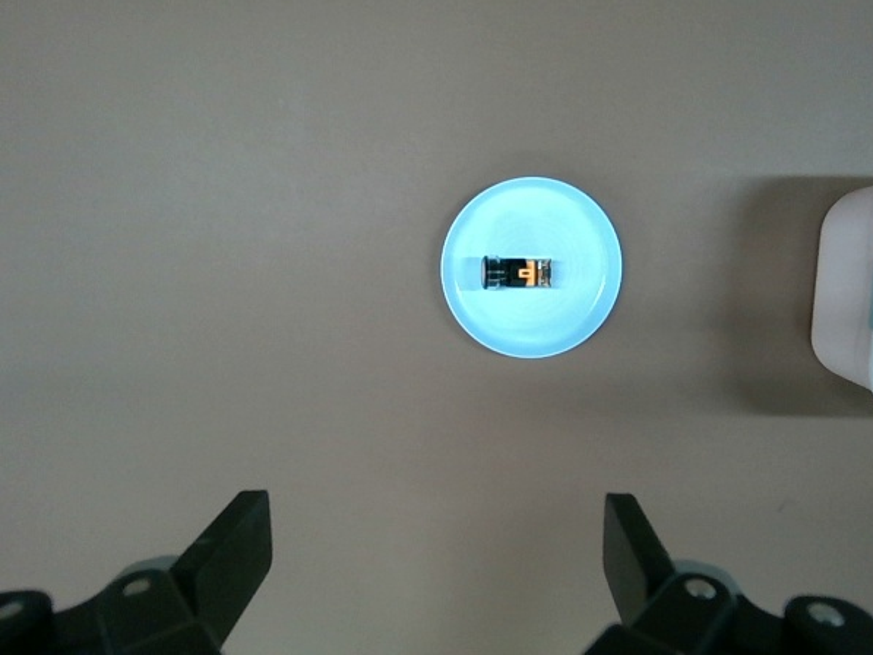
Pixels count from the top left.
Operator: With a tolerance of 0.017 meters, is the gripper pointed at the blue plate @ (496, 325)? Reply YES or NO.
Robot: NO.
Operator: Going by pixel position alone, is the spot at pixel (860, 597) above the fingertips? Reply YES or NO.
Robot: NO.
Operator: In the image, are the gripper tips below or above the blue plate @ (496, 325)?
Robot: Below.
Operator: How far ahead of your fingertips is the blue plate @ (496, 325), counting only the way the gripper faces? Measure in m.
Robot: ~0.440 meters.
